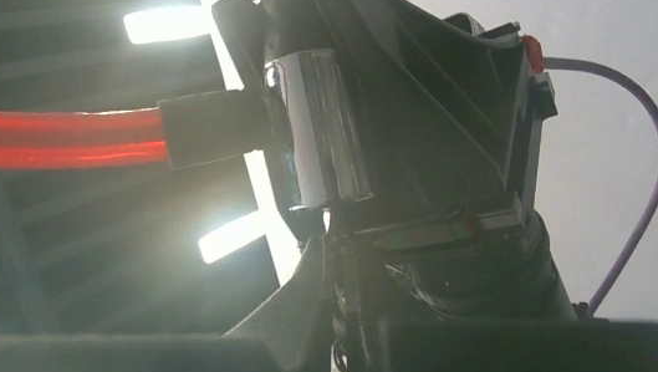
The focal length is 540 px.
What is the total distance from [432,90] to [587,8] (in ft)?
1.475

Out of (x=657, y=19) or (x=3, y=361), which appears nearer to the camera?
(x=3, y=361)

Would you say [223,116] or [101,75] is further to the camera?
[101,75]

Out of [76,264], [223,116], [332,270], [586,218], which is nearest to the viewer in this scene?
[332,270]

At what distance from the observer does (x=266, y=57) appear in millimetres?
143

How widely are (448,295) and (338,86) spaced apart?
0.337 feet

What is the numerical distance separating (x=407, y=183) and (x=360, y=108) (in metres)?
0.026

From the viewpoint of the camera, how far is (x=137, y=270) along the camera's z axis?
3.105 m

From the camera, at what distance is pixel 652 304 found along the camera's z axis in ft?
1.868

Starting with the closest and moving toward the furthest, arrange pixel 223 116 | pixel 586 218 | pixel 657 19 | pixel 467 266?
pixel 223 116
pixel 467 266
pixel 657 19
pixel 586 218

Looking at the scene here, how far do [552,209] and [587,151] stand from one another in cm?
8.1

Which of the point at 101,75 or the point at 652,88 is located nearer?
the point at 652,88

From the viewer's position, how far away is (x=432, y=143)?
143 mm

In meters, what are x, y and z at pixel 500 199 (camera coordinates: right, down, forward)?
(0.050, 0.004, 0.154)

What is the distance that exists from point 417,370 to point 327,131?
0.337ft

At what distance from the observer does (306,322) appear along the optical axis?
0.276 feet

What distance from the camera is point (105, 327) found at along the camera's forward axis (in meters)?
2.987

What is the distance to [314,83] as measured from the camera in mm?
132

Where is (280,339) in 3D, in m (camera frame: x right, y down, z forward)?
(-0.007, 0.022, 0.078)

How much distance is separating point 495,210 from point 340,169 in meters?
0.053

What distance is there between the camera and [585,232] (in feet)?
1.935

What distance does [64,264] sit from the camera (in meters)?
2.860

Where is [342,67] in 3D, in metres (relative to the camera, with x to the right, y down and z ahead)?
(0.004, -0.030, 0.135)
